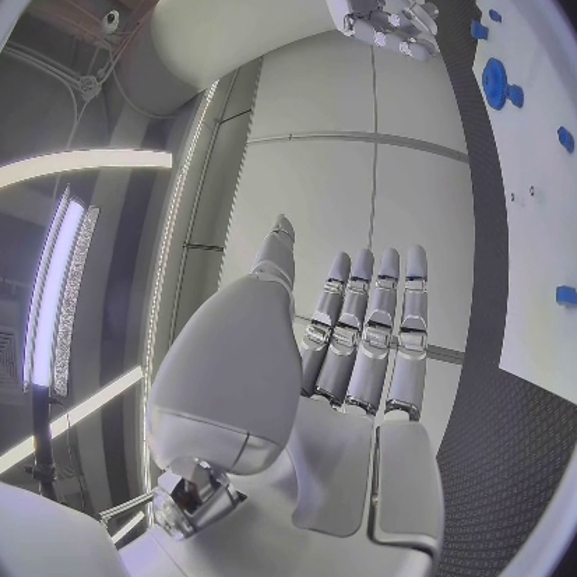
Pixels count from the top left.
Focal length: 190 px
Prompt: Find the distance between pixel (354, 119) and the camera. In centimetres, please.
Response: About 82.3 centimetres

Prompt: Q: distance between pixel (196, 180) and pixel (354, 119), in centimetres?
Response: About 140.8 centimetres

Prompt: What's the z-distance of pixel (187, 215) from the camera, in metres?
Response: About 1.541 metres

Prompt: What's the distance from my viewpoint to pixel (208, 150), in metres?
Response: About 1.570 metres

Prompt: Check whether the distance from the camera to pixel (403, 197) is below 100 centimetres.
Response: Yes

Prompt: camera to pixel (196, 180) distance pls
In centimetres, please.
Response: About 153.9 centimetres

